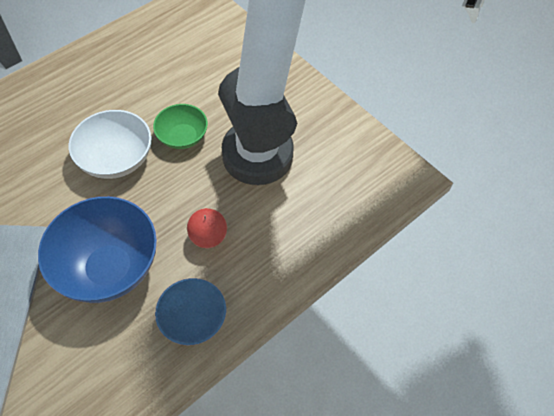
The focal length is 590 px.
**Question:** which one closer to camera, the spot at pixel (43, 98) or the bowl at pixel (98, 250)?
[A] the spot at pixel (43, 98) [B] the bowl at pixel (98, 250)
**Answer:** [B] the bowl at pixel (98, 250)

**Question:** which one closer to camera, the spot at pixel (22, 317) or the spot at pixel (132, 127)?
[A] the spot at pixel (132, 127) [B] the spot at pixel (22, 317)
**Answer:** [B] the spot at pixel (22, 317)

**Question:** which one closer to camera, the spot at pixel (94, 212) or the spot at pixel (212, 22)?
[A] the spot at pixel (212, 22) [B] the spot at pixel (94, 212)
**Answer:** [B] the spot at pixel (94, 212)

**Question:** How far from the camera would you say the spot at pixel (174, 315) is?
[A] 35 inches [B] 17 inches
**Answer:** [A] 35 inches

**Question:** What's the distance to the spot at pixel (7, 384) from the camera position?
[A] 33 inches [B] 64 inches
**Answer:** [A] 33 inches

